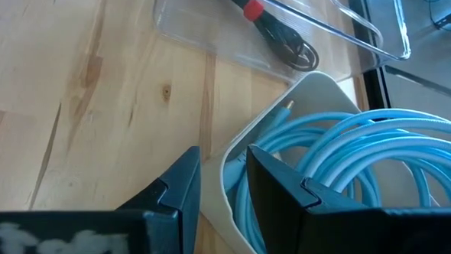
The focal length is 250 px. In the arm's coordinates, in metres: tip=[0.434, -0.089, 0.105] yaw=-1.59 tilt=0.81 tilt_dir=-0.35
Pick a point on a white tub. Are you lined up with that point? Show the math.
White tub: at (267, 126)
Going straight down, the gripper lands at: (173, 189)
Error right in the picture: about 0.069 m
Error up in the picture: about 0.050 m
Picture right, in the arm's axes = (cos(yaw), sin(yaw)) = (cos(-1.59), sin(-1.59)) = (-0.019, -1.000)
Picture up, in the arm's axes = (-sin(yaw), cos(yaw)) = (1.000, -0.019)
Move = error right * picture right + error up * picture up = 0.069 * (-0.019, -1.000) + 0.050 * (1.000, -0.019) = (0.049, -0.070) m
New position = tip + move = (0.434, -0.089) + (0.049, -0.070) = (0.483, -0.159) m
Distance to move = sqrt(0.049^2 + (-0.070)^2) = 0.085 m
Lined up (within 0.02 m)? 0.085 >= 0.02, so no
